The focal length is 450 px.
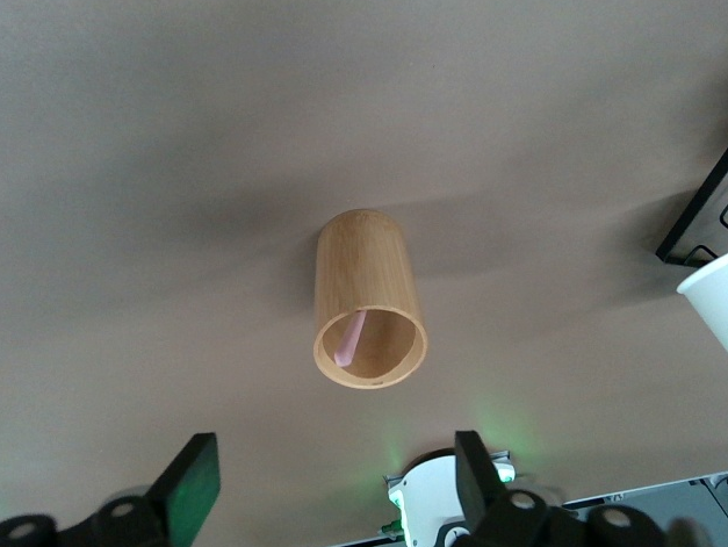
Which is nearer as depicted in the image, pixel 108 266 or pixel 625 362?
pixel 108 266

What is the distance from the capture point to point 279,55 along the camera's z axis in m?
0.31

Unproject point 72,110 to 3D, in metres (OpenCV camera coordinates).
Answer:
(-0.210, -0.117, 0.323)

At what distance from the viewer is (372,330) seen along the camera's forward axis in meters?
0.38

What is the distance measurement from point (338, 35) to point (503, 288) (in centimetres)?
28.0

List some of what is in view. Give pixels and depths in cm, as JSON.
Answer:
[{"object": "thin pale-pink stick", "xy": [351, 338], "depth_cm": 34.4}]

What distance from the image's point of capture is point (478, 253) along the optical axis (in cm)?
42.4

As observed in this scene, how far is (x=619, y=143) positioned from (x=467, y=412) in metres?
0.37

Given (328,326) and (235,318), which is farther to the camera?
(235,318)

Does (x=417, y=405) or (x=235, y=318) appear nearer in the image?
(x=235, y=318)

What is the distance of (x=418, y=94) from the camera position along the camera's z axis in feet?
1.09

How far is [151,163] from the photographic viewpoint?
351mm

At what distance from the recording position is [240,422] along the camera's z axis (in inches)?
22.01

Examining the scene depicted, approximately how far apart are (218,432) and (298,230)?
1.058 ft

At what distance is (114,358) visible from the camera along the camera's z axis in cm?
47.8

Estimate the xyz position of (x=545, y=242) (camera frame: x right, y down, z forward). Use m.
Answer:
(0.171, -0.029, 0.421)

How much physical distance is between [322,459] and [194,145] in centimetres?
45.9

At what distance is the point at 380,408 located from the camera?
1.843ft
